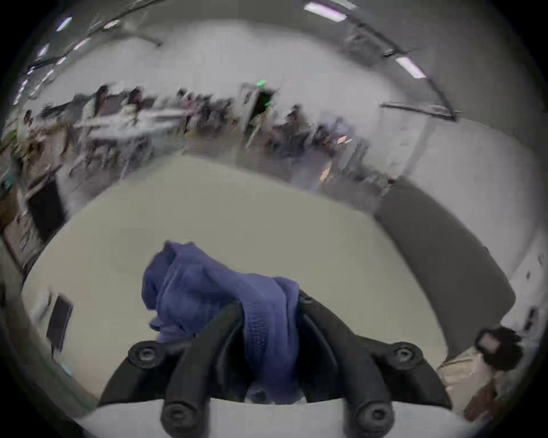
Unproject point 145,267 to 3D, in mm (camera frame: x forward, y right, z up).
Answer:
(386, -397, -147)

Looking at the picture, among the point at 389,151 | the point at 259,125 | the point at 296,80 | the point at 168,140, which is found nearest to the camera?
the point at 168,140

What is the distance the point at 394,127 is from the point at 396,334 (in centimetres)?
880.4

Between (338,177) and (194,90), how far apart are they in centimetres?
681.6

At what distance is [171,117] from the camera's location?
150.6 cm

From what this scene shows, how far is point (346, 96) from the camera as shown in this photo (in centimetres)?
507.0

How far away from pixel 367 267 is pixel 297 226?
0.448 meters

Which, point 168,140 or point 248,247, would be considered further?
point 168,140

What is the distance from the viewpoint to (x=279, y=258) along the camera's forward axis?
625 millimetres

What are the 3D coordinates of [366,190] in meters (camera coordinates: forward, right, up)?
(5.530, 3.543, 1.097)

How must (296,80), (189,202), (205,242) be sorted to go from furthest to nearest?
(296,80) > (189,202) > (205,242)

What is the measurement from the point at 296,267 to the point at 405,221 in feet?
3.530

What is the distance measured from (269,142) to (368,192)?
4022 millimetres

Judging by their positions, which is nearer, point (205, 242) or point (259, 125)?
point (205, 242)

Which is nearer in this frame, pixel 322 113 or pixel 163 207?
pixel 163 207

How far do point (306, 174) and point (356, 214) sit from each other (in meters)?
2.781

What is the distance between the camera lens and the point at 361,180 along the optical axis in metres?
6.368

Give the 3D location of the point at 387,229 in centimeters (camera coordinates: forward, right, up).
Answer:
(121.5, 100.4, -8.8)

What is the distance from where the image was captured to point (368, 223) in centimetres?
127.8

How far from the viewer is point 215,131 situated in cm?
394.6

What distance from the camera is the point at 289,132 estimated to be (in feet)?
11.824

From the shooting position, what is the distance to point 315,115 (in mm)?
5653

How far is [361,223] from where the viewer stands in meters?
1.228
